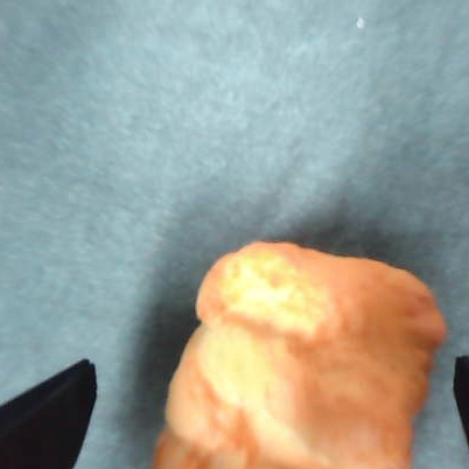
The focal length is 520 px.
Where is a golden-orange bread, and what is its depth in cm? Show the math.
Location: (300, 385)
Edges: (174, 374), (411, 435)
Apparent size = √((411 - 174)² + (435 - 374)²) = 245 px
Physical size ≈ 5.2 cm
Distance from the camera = focal length × physical size / apparent size = 520 × 5.2 / 245 = 11.0 cm
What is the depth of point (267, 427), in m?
0.102
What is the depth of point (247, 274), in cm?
11.7
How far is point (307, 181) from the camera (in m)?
0.152
